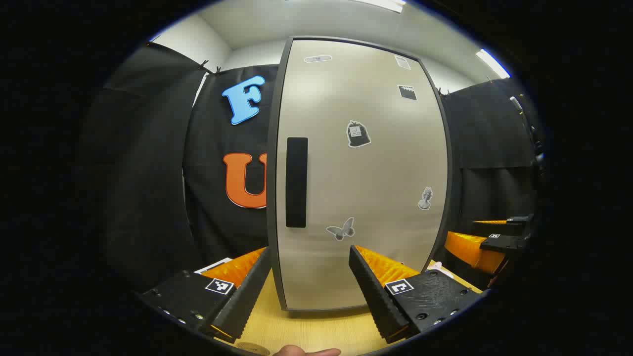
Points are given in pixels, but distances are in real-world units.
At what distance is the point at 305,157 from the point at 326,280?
26.5cm

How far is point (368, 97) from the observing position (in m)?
0.236

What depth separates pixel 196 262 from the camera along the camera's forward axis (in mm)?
588

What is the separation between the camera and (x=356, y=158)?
240mm

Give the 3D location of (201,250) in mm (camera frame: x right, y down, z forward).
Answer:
(-645, 457, 644)

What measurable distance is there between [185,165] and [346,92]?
846mm

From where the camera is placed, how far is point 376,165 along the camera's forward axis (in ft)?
0.789

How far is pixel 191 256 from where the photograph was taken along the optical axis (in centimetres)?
57.5

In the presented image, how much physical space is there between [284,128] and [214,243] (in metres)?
0.797

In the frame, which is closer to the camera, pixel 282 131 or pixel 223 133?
pixel 282 131

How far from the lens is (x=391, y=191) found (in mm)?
242

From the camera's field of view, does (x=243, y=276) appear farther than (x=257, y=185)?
No

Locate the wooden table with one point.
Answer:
(306,331)

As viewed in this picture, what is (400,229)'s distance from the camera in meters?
0.245

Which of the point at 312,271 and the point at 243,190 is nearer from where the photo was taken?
the point at 312,271

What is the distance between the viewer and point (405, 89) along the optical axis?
23.4 cm

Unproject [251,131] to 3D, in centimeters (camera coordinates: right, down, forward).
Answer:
(-30.6, -26.7, 69.0)

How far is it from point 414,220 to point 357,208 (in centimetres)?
12.1

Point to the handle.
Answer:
(297, 182)
